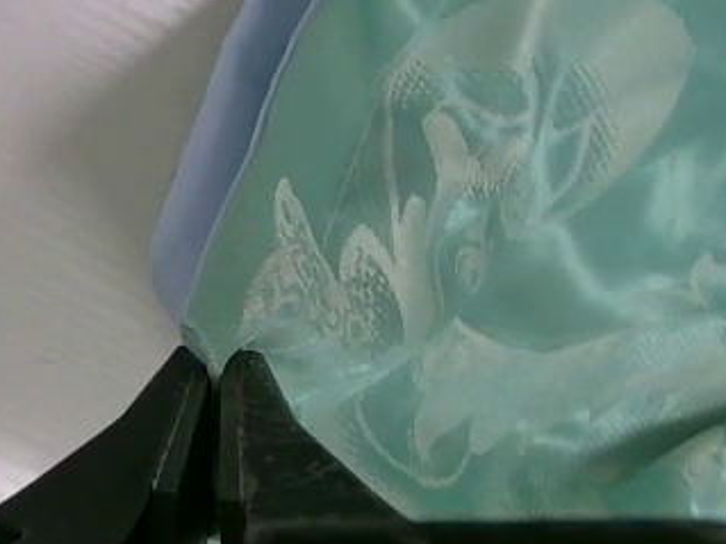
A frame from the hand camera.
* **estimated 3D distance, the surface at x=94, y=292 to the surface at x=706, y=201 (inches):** 6.9
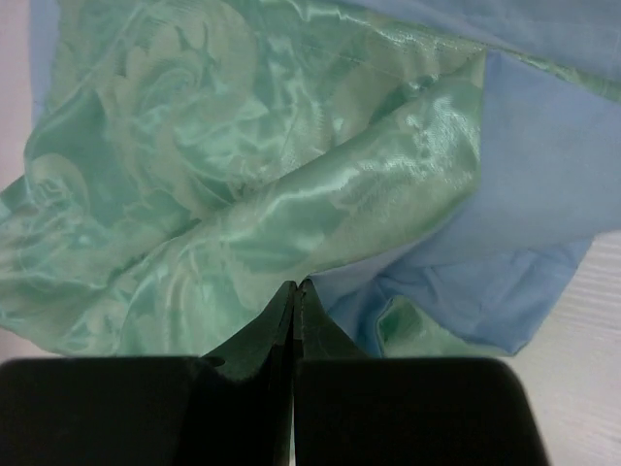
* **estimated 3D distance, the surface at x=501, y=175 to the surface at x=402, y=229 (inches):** 2.3
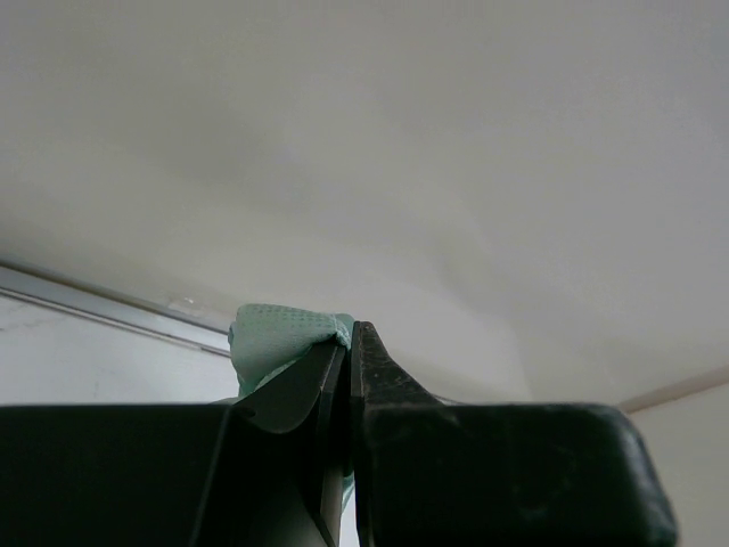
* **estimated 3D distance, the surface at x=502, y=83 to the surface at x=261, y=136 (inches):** 6.9
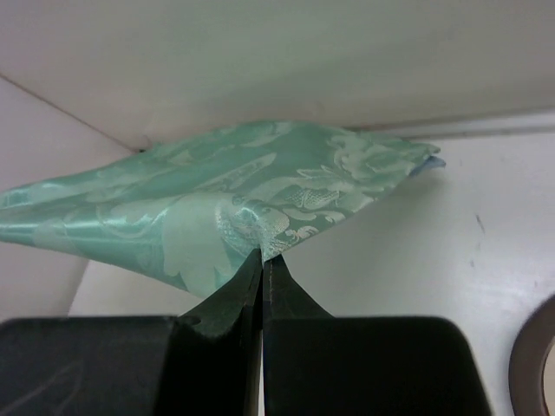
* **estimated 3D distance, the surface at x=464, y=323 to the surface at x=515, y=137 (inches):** 8.5
